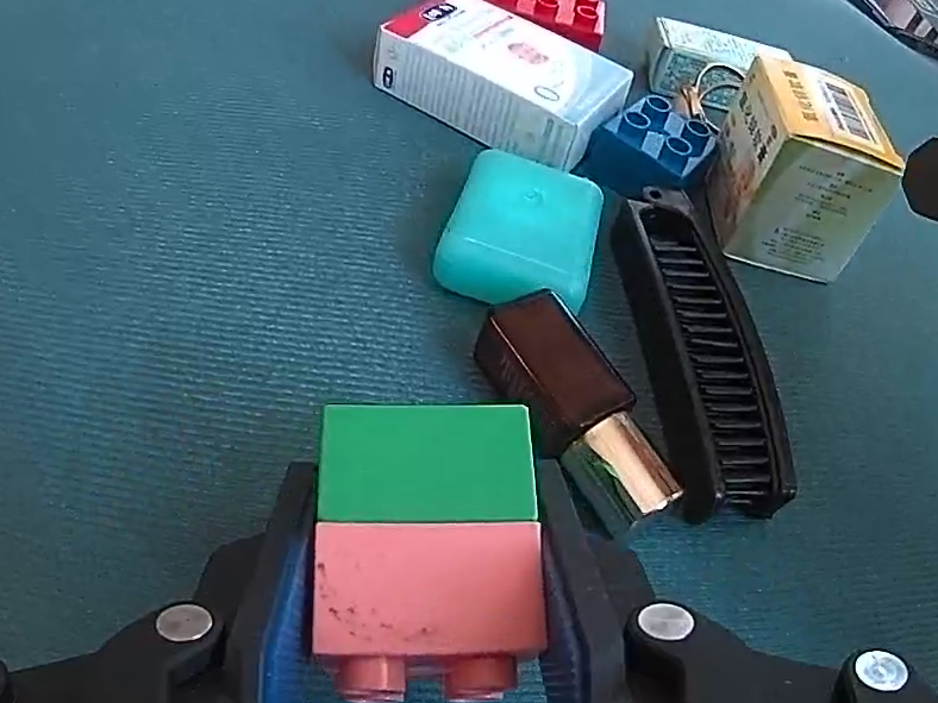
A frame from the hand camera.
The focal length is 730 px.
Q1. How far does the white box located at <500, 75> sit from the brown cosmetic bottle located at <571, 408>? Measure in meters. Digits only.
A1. 0.114

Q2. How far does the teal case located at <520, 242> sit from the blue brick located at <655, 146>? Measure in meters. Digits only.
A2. 0.068

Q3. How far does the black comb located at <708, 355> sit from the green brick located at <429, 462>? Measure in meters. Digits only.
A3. 0.099

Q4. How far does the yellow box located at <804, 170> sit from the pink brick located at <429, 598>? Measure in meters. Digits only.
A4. 0.161

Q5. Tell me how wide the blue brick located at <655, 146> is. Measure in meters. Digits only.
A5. 0.035

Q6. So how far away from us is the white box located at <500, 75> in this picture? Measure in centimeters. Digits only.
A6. 21.6

